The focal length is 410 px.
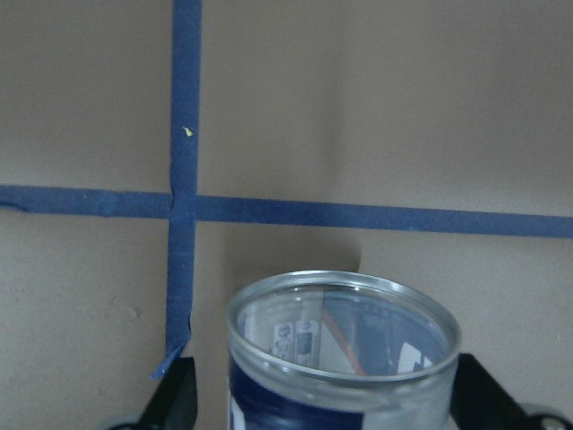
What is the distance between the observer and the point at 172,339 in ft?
0.540

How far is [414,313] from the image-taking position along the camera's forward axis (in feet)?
0.544

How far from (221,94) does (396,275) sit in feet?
0.331

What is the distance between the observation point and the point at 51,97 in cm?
14.0

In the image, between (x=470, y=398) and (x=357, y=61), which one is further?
(x=357, y=61)

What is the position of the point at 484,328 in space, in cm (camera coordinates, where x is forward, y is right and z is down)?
(18.8, 8.8, 5.3)

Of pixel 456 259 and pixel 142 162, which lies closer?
pixel 142 162

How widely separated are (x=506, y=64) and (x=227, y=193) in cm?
12.1

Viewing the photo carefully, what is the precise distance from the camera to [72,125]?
143 millimetres

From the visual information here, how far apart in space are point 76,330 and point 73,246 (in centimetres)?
3.3

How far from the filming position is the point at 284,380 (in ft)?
0.357

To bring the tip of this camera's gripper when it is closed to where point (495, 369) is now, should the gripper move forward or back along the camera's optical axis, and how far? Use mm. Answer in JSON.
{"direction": "forward", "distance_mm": 34}

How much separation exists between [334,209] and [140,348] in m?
0.095

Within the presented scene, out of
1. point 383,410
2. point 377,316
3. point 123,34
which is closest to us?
point 383,410

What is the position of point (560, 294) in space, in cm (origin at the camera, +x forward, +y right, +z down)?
(19.1, 12.4, 3.8)

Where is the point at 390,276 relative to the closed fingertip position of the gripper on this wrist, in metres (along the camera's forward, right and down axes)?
(0.014, 0.031, -0.033)

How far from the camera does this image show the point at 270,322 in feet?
0.505

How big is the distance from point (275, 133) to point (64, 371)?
12.3 cm

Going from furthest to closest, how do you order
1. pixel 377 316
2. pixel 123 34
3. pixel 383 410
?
1. pixel 377 316
2. pixel 123 34
3. pixel 383 410

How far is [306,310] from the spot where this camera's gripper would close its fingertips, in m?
0.023

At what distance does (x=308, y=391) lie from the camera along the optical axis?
0.350 ft

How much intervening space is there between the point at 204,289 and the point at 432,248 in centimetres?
9.6

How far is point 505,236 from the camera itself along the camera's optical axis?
0.590 ft

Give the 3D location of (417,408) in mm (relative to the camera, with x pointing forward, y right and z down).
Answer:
(118, 36, 56)

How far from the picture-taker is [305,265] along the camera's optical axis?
0.548ft

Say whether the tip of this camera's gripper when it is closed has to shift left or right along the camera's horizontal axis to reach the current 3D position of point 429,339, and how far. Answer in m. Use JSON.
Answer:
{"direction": "right", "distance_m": 0.041}

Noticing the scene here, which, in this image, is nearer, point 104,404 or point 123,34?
point 123,34
